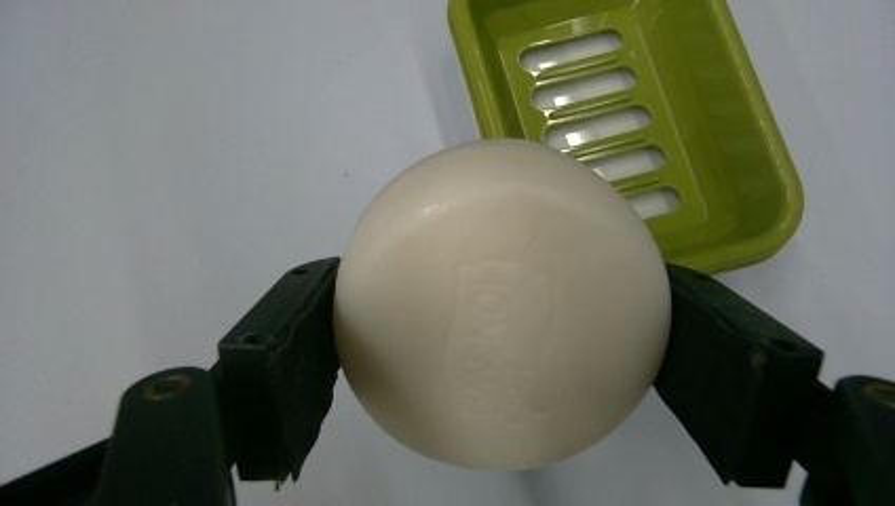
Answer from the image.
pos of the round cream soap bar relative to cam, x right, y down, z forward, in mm (9, 10, 75)
